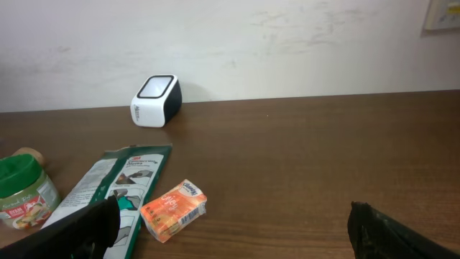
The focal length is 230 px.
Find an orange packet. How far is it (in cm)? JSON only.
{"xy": [168, 213], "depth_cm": 28.2}
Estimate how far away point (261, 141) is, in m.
0.446
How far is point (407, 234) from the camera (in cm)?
6.7
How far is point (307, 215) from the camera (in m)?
0.290
